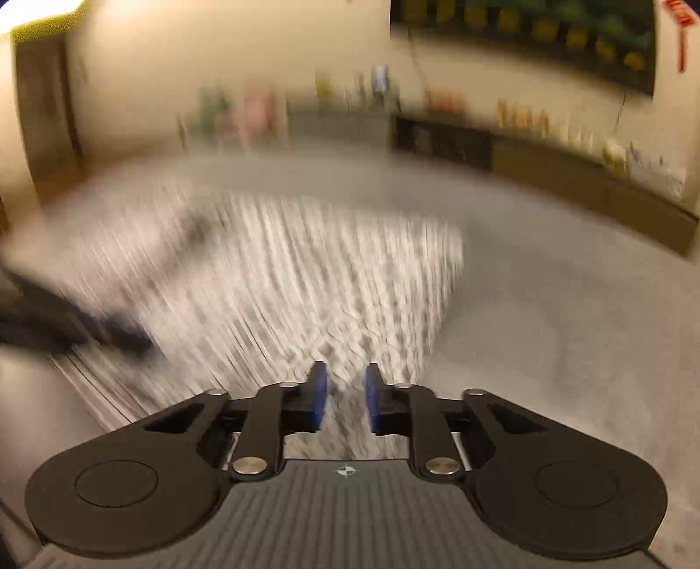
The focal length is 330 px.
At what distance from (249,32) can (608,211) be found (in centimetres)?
245.5

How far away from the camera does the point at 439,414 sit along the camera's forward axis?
0.259ft

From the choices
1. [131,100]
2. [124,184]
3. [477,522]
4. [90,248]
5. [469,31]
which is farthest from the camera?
[131,100]

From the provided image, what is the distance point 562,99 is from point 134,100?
3711 mm

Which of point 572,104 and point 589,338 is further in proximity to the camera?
point 572,104

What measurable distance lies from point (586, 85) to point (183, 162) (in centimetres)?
182.6

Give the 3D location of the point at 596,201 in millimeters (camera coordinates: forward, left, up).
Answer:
(1140, -1131, 441)

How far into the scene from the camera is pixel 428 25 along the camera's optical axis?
1.223 meters

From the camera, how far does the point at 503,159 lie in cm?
127.8

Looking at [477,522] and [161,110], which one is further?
[161,110]

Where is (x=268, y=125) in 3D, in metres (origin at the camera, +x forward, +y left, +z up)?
(2.007, 0.571, 1.198)

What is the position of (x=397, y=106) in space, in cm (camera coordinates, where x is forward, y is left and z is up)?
(141.3, -23.4, 95.0)

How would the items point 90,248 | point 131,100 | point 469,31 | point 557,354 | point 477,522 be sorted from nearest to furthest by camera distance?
point 477,522 → point 557,354 → point 90,248 → point 469,31 → point 131,100

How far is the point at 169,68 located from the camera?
2.035 m

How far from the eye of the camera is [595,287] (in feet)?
0.917

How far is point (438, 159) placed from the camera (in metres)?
1.495

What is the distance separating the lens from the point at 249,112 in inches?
77.96

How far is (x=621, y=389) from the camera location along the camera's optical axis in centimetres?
18.3

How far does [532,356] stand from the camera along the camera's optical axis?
0.214 metres

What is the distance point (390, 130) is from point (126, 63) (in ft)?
10.109

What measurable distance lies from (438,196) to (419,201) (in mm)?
38

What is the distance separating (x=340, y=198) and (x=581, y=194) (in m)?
1.352

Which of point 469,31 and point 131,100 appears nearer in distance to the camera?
point 469,31
